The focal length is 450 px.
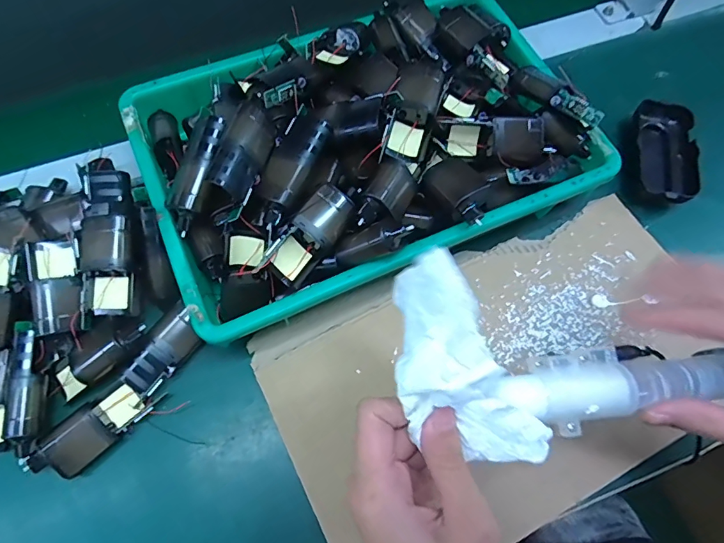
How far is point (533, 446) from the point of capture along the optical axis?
0.240m

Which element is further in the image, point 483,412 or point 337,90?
point 337,90

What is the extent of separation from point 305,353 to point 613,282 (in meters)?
0.274

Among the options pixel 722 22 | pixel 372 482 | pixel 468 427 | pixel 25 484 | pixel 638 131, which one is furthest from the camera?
pixel 722 22

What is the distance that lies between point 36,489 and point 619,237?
52.2 centimetres

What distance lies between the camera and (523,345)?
1.249 ft

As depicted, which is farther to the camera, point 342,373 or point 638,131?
point 638,131

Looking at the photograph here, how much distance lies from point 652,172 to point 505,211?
0.211 metres

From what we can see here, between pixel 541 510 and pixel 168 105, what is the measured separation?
455 mm

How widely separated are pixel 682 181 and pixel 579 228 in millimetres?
104

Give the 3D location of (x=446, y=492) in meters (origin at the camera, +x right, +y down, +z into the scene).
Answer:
(0.041, 0.108, 0.225)

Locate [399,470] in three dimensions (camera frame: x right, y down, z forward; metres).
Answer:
(0.018, 0.100, 0.230)

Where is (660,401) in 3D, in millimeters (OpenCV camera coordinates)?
(163, 71, 257)

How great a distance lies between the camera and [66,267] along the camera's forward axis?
1.141 feet

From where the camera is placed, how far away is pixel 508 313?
39.2cm

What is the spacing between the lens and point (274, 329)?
379mm

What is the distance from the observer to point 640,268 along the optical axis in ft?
1.351

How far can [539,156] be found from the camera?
0.385 m

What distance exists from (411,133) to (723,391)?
0.263 meters

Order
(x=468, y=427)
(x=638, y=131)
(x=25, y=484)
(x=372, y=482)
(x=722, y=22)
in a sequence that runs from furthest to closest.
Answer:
(x=722, y=22), (x=638, y=131), (x=25, y=484), (x=468, y=427), (x=372, y=482)

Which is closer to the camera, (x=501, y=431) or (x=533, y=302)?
(x=501, y=431)

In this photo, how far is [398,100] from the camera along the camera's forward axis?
346 mm

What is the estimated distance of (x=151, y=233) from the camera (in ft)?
1.134
